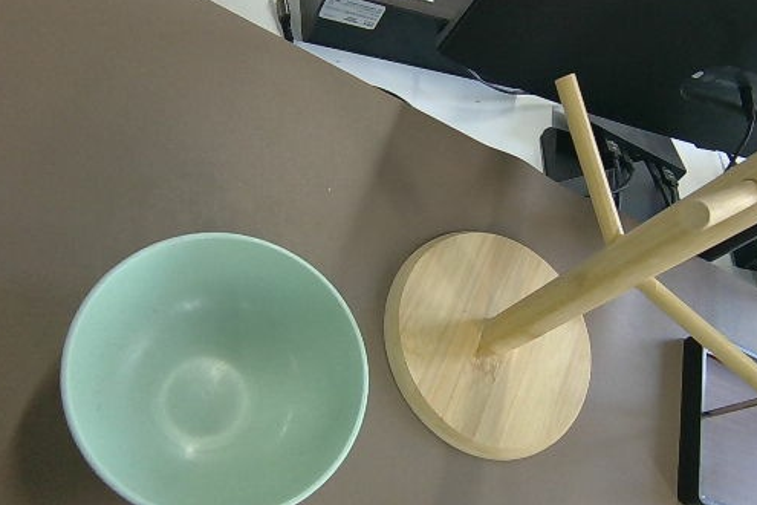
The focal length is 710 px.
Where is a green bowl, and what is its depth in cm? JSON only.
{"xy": [213, 380], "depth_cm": 35.8}
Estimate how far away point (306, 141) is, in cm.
45.5
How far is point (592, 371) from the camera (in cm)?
49.3
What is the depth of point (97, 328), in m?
0.308
